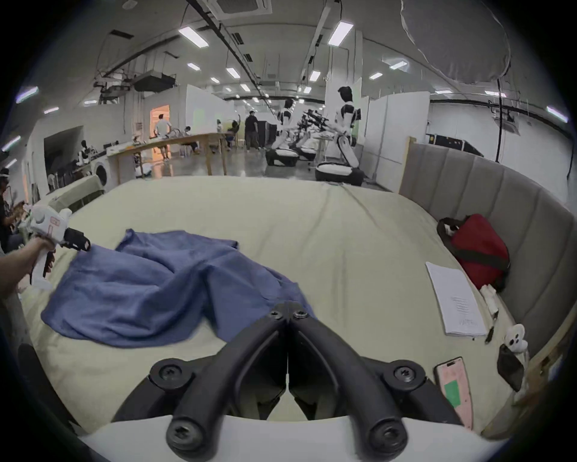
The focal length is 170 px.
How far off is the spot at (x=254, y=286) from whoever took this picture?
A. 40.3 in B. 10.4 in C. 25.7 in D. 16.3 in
B. 10.4 in
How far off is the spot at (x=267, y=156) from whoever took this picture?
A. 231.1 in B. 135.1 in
B. 135.1 in
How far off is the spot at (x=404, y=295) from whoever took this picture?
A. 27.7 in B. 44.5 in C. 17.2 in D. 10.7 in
D. 10.7 in
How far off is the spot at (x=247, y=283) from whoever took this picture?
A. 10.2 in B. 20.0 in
A. 10.2 in
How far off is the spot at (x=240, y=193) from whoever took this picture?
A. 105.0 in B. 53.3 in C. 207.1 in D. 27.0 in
D. 27.0 in
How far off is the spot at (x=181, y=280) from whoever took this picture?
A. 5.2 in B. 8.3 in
B. 8.3 in
